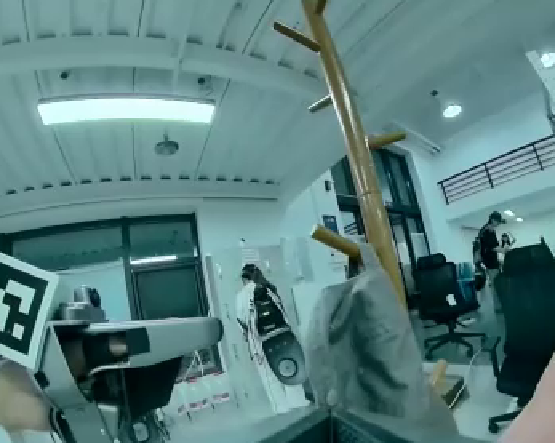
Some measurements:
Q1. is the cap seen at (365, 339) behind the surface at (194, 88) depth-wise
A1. no

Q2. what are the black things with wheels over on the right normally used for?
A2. sitting on, like at a desk

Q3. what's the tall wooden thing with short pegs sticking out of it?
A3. it's a wooden coat rack.

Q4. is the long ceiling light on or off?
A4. it's on

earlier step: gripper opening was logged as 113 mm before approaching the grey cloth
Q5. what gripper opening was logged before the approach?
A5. 113 mm

